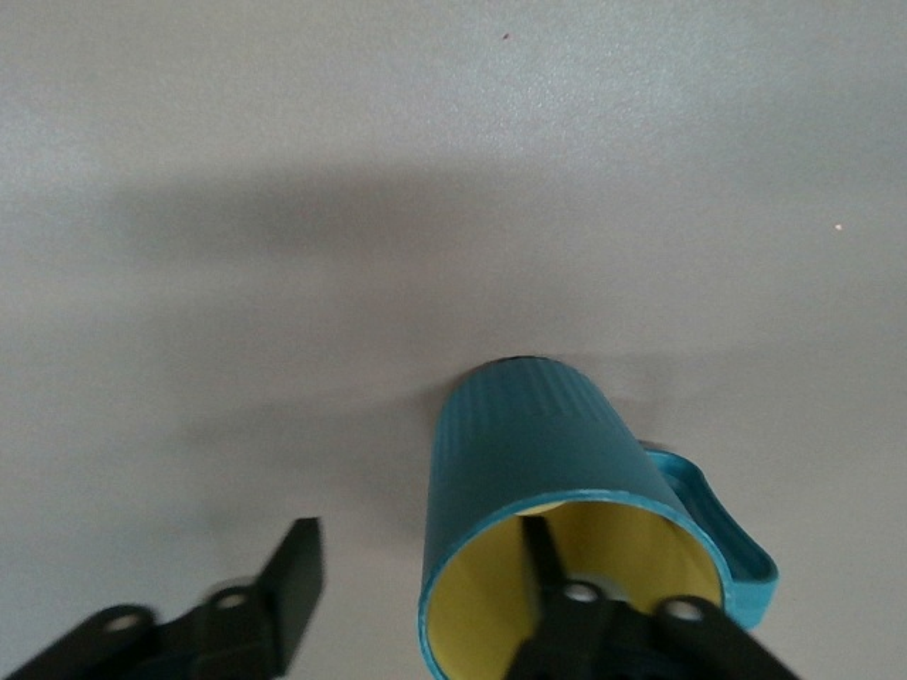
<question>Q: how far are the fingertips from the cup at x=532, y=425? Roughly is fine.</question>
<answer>0.05 m</answer>
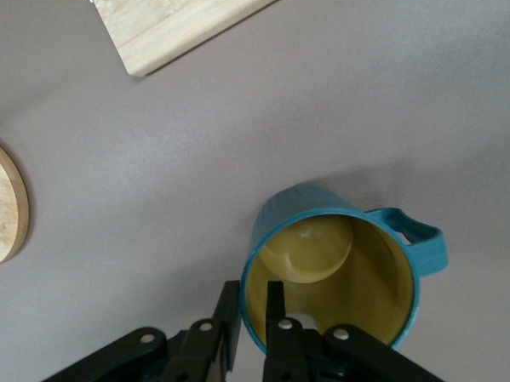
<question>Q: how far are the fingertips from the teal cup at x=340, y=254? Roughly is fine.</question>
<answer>0.08 m</answer>
